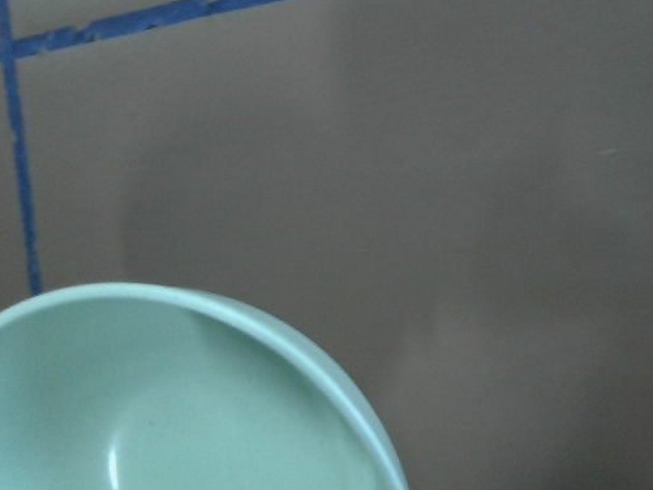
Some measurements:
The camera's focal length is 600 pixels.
1. i need the depth for point [35, 306]
[cm]
18.2cm
2. Depth-wise, how much farther is point [205, 267] than point [627, 123], in cm?
8.1cm
3. How far is point [395, 421] from where the picture was taken, in cm?
25.4cm
4. How far is point [104, 374] from where the picture was taken, in cm?
19.6cm
5. Range to point [495, 55], in cm?
21.9cm
6. Need depth of point [233, 422] from the camera. [cm]
19.2cm
7. Please determine how far apart point [395, 421] and point [205, 267] are. [cm]
11.0cm
8. How far off is point [104, 374] from point [233, 422], in cm?
4.4cm
